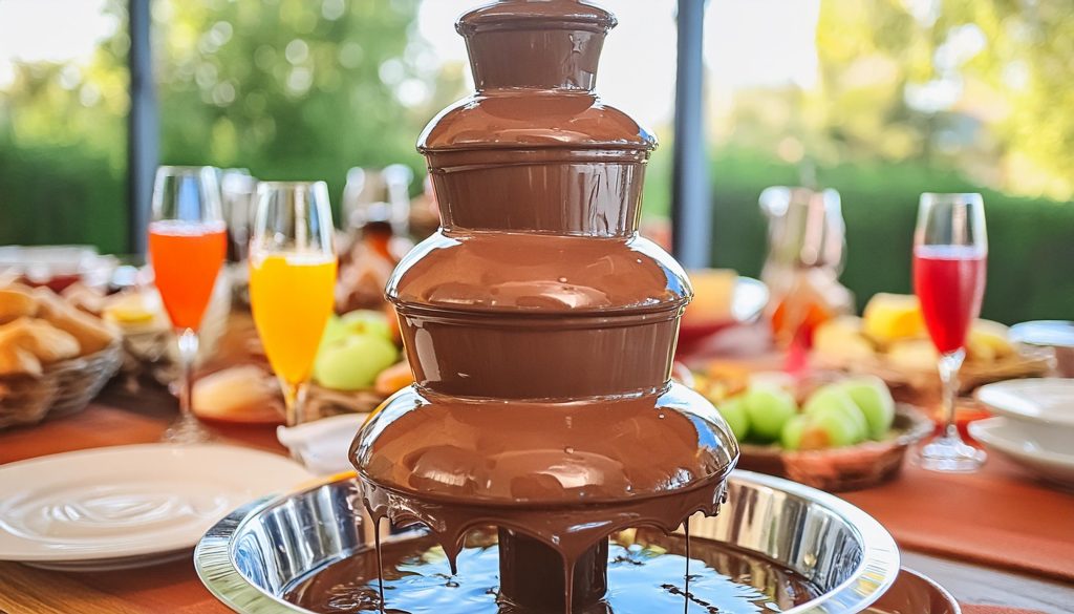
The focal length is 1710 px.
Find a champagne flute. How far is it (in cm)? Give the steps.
Position in the image: (950, 305)
Opposite edges: (950, 193), (950, 471)
Apparent size = 471 - 193 = 278 px
Real size ≈ 20.6 cm
Distance from the camera = focal length × real size / apparent size = 1710 × 20.6 / 278 = 126.7 cm
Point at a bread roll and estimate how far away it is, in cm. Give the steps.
Position in the image: (74, 322)
Opposite edges: (35, 295), (107, 345)
Apparent size = √((107 - 35)² + (345 - 295)²) = 88 px
Real size ≈ 6.8 cm
Distance from the camera = focal length × real size / apparent size = 1710 × 6.8 / 88 = 132.1 cm
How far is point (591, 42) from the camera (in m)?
0.89
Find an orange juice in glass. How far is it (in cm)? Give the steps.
Position in the image: (292, 280)
Opposite edges: (292, 425), (294, 182)
Apparent size = √((294 - 292)² + (425 - 182)²) = 243 px
Real size ≈ 17.7 cm
Distance from the camera = focal length × real size / apparent size = 1710 × 17.7 / 243 = 124.6 cm
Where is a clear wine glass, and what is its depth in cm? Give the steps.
Position in the image: (186, 270)
Opposite edges: (186, 167), (186, 442)
Apparent size = 442 - 167 = 275 px
Real size ≈ 21.2 cm
Distance from the camera = focal length × real size / apparent size = 1710 × 21.2 / 275 = 131.8 cm
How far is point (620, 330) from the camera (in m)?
0.86
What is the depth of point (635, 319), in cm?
85.9
